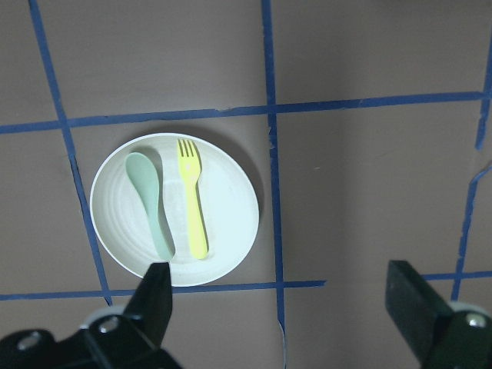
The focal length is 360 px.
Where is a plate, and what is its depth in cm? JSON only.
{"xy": [227, 196], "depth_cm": 43.8}
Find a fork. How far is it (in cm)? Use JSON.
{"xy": [188, 157], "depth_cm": 41.1}
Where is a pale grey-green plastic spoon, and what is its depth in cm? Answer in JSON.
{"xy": [141, 169], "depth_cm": 42.3}
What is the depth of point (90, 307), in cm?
50.0
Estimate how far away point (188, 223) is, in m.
0.44
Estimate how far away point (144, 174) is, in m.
0.42
